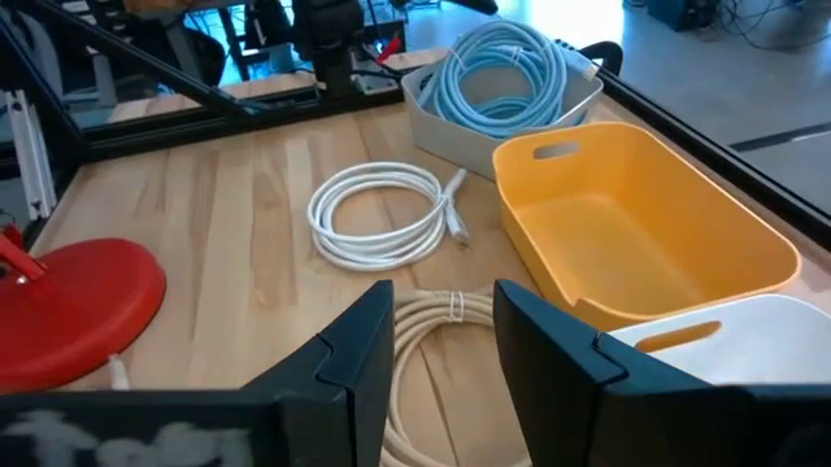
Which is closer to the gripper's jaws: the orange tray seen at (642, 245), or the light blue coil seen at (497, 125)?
The orange tray
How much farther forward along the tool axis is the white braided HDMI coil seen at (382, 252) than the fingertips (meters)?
Approximately 0.26 metres
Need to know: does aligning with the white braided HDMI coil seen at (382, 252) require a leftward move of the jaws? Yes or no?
Yes
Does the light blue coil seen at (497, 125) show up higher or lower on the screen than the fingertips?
Higher
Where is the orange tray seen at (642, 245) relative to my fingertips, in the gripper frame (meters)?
Right: 0.19 metres; down: 0.09 metres; forward: 0.25 metres
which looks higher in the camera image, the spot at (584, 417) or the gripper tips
The gripper tips
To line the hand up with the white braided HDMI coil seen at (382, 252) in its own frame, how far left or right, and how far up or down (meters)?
Left: 0.04 metres; down: 0.10 metres
